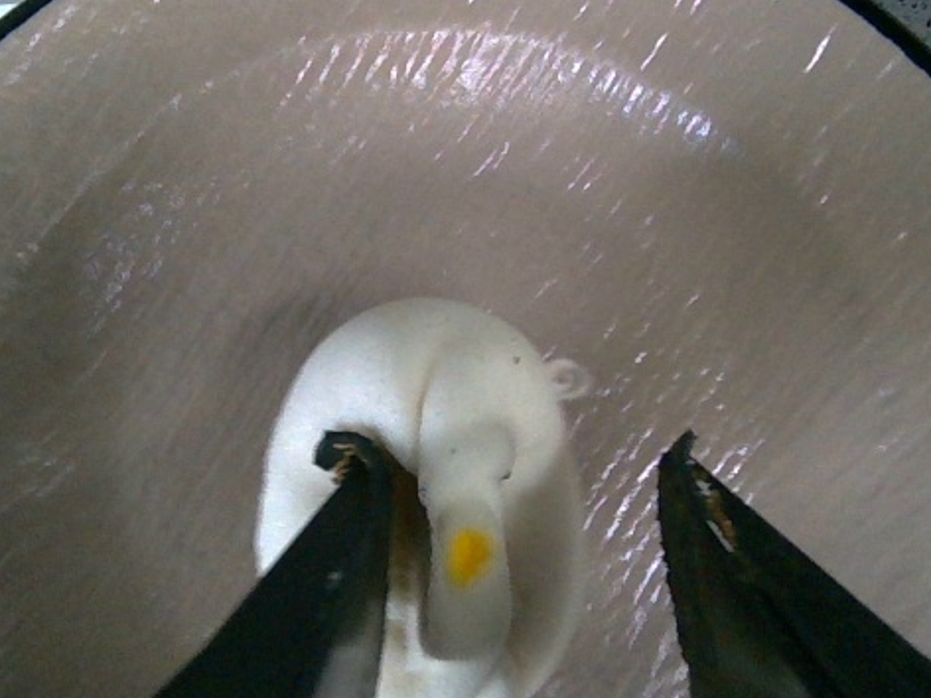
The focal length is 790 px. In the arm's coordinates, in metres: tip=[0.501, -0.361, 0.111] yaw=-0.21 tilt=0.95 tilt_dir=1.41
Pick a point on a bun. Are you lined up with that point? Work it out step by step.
Bun: at (486, 480)
Spot straight below the gripper: (513, 477)
Gap right in the image ~ -0.003 m
Gap up in the image ~ -0.003 m
Image right, in the arm's axes = (cos(yaw), sin(yaw)) = (cos(-0.21), sin(-0.21)) = (0.978, -0.208)
Image up, in the arm's axes = (-sin(yaw), cos(yaw)) = (0.208, 0.978)
Move = gap right * image right + gap up * image up = -0.003 * (0.978, -0.208) + (-0.003) * (0.208, 0.978) = (-0.004, -0.002) m
New position = tip + move = (0.501, -0.361) + (-0.004, -0.002) = (0.497, -0.363) m
Distance to move = sqrt((-0.004)**2 + (-0.002)**2) = 0.004 m
Lined up (within 0.02 m)? 0.004 < 0.02, so yes
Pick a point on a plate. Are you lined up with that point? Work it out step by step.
Plate: at (604, 162)
Spot straight below the gripper: (513, 477)
Gap right in the image ~ 0.018 m
Gap up in the image ~ 0.060 m
Image right, in the arm's axes = (cos(yaw), sin(yaw)) = (cos(-0.21), sin(-0.21)) = (0.978, -0.208)
Image up, in the arm's axes = (-sin(yaw), cos(yaw)) = (0.208, 0.978)
Move = gap right * image right + gap up * image up = 0.018 * (0.978, -0.208) + 0.060 * (0.208, 0.978) = (0.030, 0.055) m
New position = tip + move = (0.501, -0.361) + (0.030, 0.055) = (0.531, -0.306) m
Distance to move = sqrt(0.030**2 + 0.055**2) = 0.063 m
Lined up (within 0.02 m)? 0.063 >= 0.02, so no
